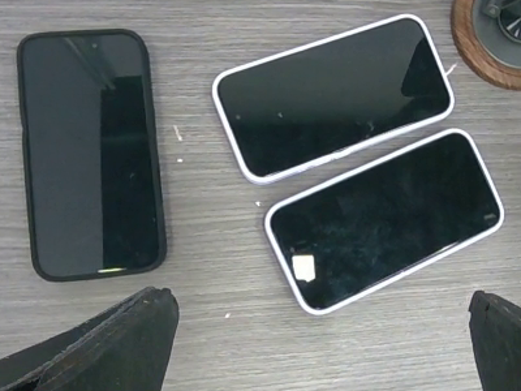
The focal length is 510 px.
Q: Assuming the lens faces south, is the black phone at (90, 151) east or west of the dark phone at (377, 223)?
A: east
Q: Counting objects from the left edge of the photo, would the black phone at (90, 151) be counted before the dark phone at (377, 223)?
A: yes
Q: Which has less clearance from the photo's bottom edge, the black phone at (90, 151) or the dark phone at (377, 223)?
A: the dark phone
